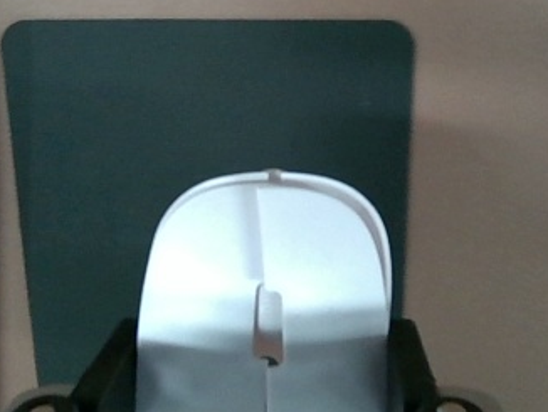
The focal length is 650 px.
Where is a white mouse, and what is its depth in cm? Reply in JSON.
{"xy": [264, 303], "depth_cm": 14.6}
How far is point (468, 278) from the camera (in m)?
0.280
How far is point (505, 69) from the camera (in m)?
0.259
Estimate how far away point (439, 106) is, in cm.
26.2
